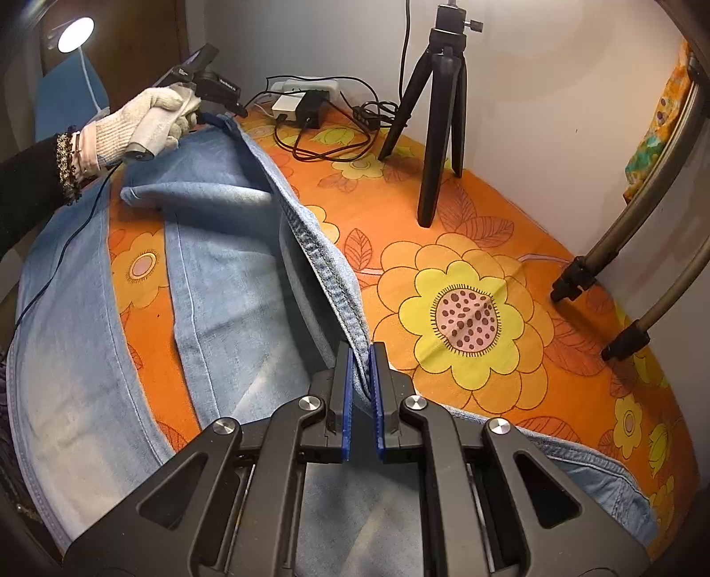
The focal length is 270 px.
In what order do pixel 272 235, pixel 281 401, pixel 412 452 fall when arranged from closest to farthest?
pixel 412 452 < pixel 281 401 < pixel 272 235

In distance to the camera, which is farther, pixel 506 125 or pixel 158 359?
pixel 506 125

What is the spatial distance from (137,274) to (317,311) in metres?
0.186

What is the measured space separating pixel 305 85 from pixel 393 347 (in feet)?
1.387

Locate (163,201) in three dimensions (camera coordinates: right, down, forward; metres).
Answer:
(-0.207, -0.086, 0.232)

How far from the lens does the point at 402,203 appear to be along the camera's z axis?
26.2 centimetres

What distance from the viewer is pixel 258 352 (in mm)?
164

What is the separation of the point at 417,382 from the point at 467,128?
0.301 metres

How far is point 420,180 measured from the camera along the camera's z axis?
287mm

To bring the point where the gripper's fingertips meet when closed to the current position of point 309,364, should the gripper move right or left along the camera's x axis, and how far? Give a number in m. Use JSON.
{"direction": "left", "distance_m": 0.031}

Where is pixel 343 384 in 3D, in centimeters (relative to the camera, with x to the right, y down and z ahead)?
(-0.5, 3.5, 9.0)

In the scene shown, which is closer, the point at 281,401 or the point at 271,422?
the point at 271,422

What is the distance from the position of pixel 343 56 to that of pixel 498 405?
51.6 cm

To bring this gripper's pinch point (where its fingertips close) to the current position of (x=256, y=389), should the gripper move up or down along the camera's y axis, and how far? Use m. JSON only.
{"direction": "down", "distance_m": 0.027}

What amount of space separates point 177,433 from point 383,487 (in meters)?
0.130

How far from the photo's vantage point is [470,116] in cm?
27.4

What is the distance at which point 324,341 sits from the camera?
0.496ft

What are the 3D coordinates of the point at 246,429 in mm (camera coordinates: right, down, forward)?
(-33, 44, 69)

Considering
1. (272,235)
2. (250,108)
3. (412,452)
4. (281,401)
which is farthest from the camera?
(250,108)

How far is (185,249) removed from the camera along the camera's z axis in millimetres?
211

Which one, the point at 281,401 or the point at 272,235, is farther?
the point at 272,235

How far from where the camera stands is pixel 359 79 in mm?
353

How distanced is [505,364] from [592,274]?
0.106m

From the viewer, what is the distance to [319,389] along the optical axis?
0.294ft

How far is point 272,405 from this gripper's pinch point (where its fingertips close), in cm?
6.4

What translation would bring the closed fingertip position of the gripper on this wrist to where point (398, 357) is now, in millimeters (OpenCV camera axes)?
(25, 12, 44)

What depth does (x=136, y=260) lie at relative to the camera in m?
0.207
